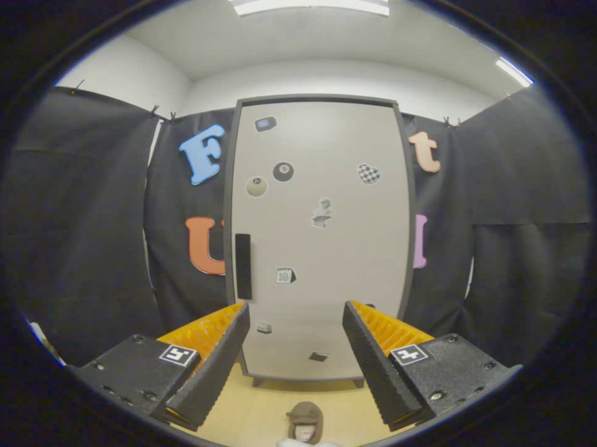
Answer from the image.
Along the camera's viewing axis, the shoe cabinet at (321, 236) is 39 cm out.
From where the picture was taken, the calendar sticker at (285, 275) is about 39 cm away.
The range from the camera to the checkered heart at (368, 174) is 38 cm.
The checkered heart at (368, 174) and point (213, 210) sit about 75 cm from each other.
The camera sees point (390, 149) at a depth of 37 cm.
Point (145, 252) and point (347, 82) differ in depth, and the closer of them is point (145, 252).
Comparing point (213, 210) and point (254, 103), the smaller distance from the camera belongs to point (254, 103).
